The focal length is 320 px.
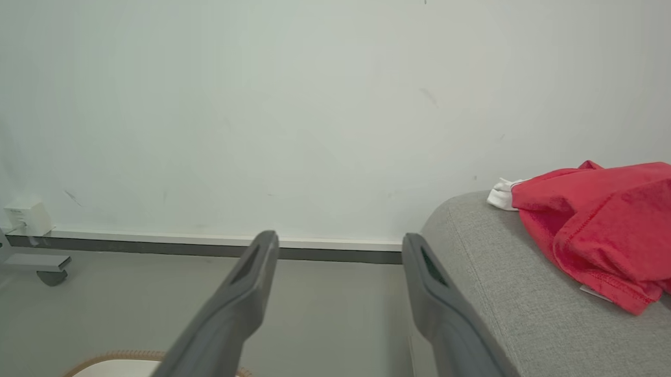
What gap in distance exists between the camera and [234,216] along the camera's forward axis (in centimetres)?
82.9

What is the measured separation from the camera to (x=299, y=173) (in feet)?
2.48

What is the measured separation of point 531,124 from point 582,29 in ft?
0.60

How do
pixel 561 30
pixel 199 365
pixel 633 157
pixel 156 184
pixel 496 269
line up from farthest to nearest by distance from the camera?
pixel 156 184 > pixel 633 157 > pixel 561 30 > pixel 496 269 > pixel 199 365

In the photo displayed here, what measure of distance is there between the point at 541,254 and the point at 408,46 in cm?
46.1

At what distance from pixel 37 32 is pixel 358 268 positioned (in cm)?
89.1

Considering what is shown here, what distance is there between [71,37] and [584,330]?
0.97 metres

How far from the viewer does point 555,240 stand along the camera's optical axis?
28.6 centimetres

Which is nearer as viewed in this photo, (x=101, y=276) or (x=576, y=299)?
(x=576, y=299)

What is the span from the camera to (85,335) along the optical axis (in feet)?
2.12

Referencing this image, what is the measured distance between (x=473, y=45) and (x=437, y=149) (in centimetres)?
20.8

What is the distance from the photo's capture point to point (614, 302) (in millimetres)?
239

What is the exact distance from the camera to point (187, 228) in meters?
0.86

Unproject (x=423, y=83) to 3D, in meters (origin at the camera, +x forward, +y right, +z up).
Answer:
(0.644, 0.173, 0.209)

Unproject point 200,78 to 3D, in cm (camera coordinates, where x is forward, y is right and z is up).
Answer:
(68.6, -28.2, 22.9)

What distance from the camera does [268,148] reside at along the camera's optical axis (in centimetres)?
73.8

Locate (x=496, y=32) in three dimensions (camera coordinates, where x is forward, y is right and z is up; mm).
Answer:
(592, 295, 288)

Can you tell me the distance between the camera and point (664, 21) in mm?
546

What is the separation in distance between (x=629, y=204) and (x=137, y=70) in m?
0.84

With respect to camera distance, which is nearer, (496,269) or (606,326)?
(606,326)

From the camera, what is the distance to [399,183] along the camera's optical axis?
0.74 metres

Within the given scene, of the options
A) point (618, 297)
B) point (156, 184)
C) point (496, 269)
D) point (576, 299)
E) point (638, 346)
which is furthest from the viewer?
point (156, 184)

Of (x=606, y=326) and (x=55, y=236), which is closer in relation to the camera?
(x=606, y=326)
